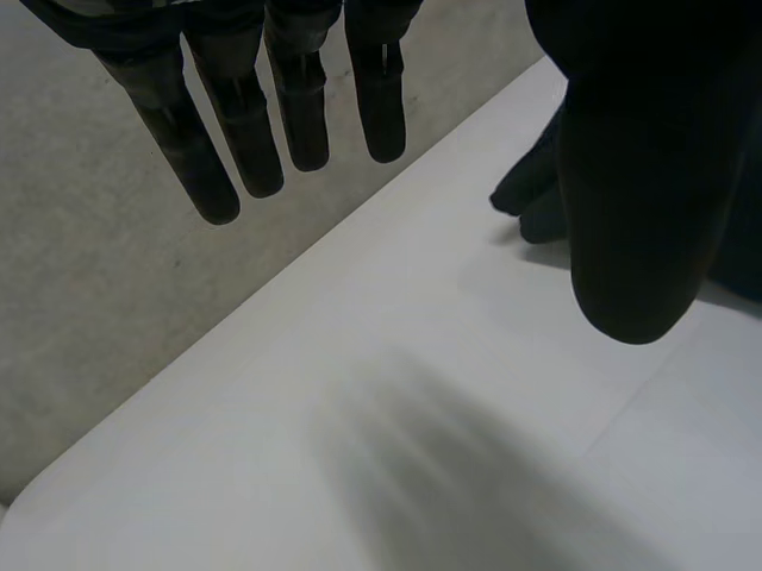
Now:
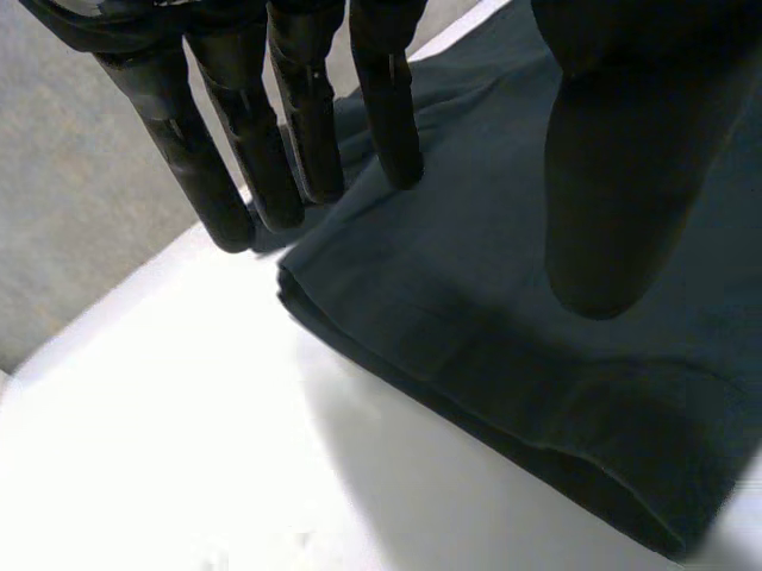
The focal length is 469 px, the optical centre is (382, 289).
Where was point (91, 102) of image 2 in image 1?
[106, 220]
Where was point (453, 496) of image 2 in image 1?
out of view
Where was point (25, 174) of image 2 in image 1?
[35, 294]
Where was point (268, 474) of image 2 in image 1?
out of view
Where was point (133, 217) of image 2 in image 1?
[145, 329]
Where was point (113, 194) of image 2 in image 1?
[125, 308]
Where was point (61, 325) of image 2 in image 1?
[63, 447]
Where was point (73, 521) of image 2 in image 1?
out of view
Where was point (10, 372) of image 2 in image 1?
[8, 505]
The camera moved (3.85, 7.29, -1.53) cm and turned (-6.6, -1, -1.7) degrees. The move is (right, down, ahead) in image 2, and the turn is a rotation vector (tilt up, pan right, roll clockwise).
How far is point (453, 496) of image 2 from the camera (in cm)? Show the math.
In image 1: out of view, so can't triangulate
Depth ≈ 16.8 cm
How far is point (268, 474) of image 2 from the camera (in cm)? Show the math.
In image 1: out of view, so can't triangulate
Depth ≈ 21.2 cm
